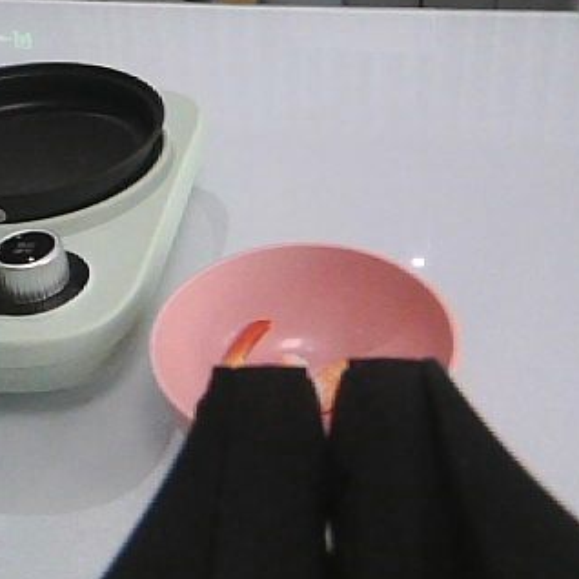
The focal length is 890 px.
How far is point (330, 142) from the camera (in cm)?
65.1
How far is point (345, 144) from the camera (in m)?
0.65
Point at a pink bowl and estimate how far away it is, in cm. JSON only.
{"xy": [337, 303], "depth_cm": 43.4}
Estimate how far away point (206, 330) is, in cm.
41.0
